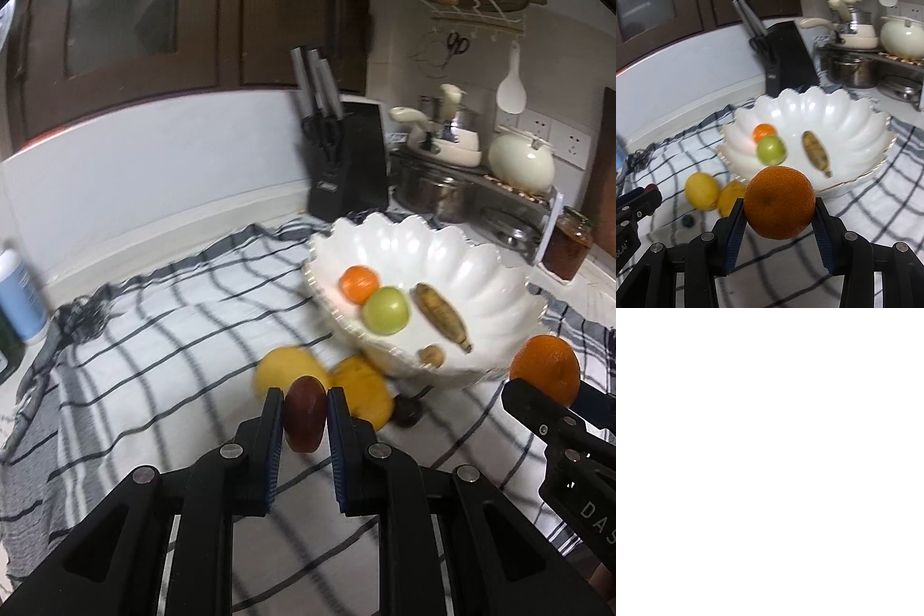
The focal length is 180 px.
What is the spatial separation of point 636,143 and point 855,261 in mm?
599

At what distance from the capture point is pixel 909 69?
1.462 ft

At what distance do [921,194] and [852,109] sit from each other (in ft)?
0.692

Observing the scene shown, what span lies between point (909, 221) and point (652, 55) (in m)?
0.661

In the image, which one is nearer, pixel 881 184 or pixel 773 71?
pixel 881 184

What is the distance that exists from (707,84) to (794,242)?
0.492 meters

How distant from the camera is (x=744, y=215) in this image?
10.7cm

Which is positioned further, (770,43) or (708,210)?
(770,43)

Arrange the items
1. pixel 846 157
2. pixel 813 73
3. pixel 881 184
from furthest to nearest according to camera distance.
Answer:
pixel 813 73 > pixel 846 157 > pixel 881 184

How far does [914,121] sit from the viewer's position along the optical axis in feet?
1.110

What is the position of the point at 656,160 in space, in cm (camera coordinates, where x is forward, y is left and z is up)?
(39.1, 28.8, -1.7)

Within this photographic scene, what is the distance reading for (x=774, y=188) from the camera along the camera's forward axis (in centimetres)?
10.1

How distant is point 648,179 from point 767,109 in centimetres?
32.1

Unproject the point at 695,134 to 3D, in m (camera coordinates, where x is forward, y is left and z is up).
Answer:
(0.439, 0.195, 0.050)

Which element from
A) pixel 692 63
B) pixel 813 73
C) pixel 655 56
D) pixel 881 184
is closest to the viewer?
pixel 881 184

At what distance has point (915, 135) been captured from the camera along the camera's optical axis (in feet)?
0.898

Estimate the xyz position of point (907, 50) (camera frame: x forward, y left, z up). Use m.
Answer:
(0.322, -0.375, 0.290)

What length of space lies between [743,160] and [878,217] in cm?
22.6

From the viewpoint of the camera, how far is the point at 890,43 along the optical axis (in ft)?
1.167

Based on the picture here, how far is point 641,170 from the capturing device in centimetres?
38.1

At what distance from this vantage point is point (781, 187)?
0.101 m

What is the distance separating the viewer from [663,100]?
448 mm
